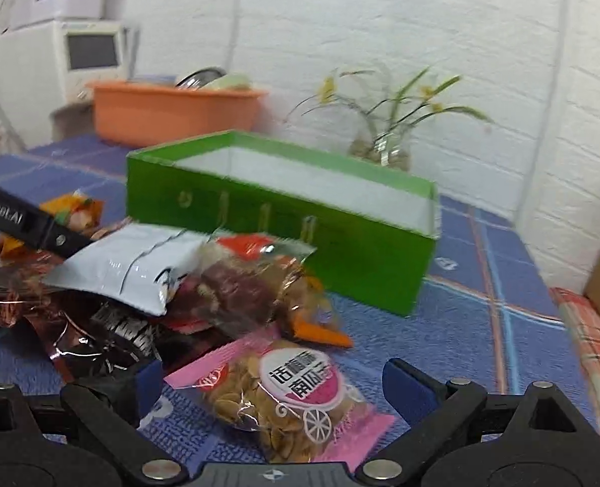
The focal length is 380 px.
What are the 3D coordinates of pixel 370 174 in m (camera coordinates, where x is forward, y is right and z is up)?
(0.459, 0.088, 0.086)

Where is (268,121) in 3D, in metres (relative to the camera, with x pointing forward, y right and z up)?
(0.785, -0.065, 0.265)

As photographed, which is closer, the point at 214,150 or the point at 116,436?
the point at 116,436

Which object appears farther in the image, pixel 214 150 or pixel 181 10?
pixel 181 10

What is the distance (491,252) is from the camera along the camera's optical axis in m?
0.462

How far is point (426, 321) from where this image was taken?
284 millimetres

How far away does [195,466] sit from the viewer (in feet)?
0.472

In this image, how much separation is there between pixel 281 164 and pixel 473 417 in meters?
0.448

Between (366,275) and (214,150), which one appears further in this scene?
(214,150)

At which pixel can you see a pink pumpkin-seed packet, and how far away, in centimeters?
[288,405], 14.2 centimeters

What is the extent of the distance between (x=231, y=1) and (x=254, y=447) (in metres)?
0.855

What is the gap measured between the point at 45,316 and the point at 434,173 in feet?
2.264

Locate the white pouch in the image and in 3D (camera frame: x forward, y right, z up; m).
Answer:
(127, 263), at (0.178, -0.088, -0.010)

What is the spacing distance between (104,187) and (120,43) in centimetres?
62.0

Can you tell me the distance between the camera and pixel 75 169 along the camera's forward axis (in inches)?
19.04

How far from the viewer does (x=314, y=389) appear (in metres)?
0.154

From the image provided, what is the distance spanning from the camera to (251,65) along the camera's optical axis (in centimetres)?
75.1

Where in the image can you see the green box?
(283,223)

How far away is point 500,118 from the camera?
0.612 meters

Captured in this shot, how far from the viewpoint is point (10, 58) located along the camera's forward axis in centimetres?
68.2
